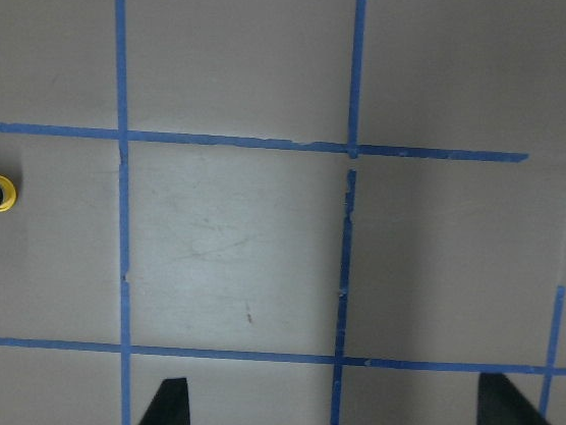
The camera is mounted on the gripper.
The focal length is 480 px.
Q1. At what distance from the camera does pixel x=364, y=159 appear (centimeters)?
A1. Somewhere near 49.3 centimeters.

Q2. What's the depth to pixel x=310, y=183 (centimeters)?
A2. It's roughly 49.9 centimeters from the lens.

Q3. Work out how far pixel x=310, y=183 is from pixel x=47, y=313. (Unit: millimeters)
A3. Looks like 324 millimeters.

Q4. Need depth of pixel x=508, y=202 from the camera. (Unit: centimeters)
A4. It's about 49.8 centimeters away.

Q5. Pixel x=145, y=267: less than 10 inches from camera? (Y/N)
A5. N.

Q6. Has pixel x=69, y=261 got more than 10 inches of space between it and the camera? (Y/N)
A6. Y.

